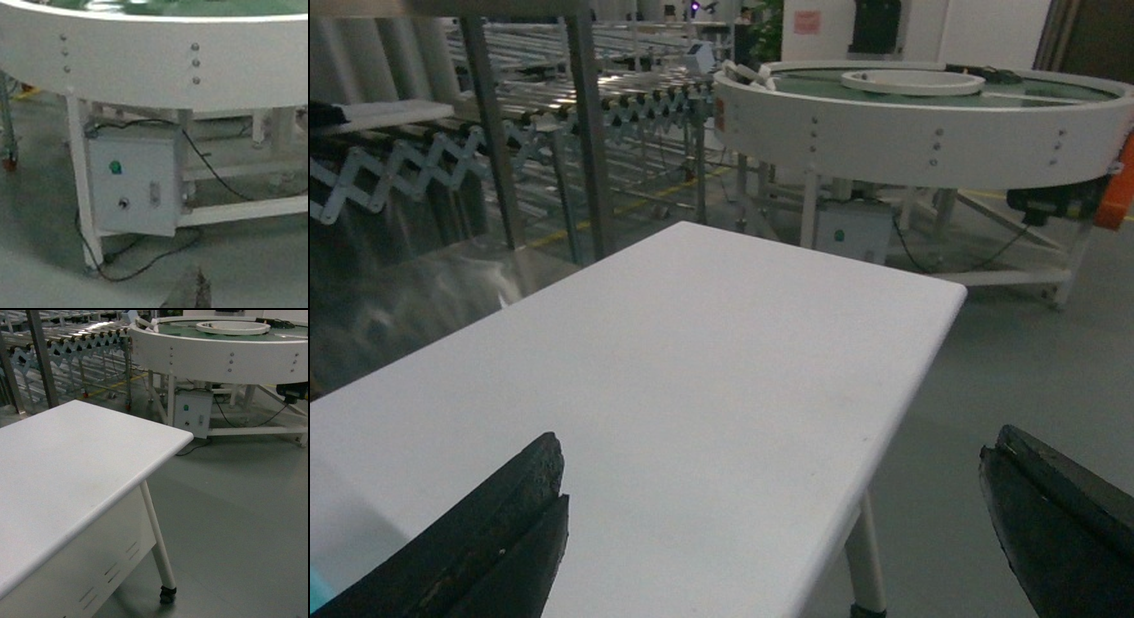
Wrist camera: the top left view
(1) Given the round white conveyor table seen at (212, 28) and the spot at pixel (100, 123), return the one farther from the camera.
Solution: The spot at pixel (100, 123).
(2) Not the pixel distance, the real one: how far is the spot at pixel (74, 125) from the round white conveyor table seen at (212, 28)? Report lengths in cm.
Solution: About 49 cm.
(3) Let me know whether the spot at pixel (189, 23) is farther from the camera than 300 cm.
Solution: no
